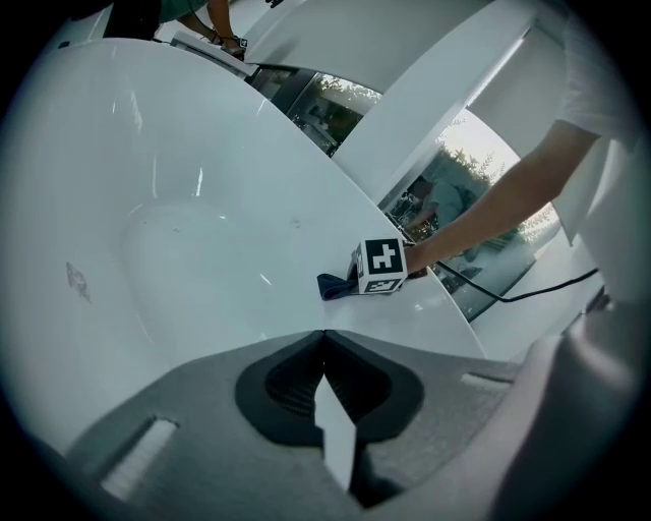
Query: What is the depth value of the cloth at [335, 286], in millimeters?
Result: Roughly 392 millimeters.
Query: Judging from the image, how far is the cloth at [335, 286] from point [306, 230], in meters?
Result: Roughly 0.196 meters.
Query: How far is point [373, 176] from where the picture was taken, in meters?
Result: Roughly 0.451 meters.
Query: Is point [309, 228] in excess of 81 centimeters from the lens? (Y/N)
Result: N.
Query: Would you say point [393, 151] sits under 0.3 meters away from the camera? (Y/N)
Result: N.
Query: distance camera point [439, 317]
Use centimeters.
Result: Roughly 31.8 centimeters.
